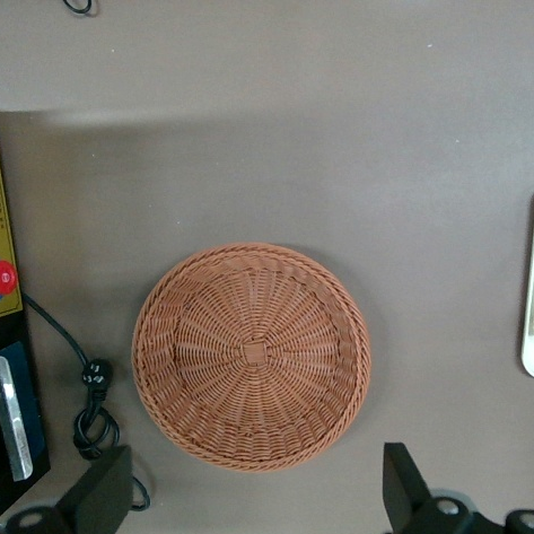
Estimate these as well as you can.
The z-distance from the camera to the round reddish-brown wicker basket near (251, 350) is 576 mm.
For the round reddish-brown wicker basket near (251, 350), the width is 290 mm.
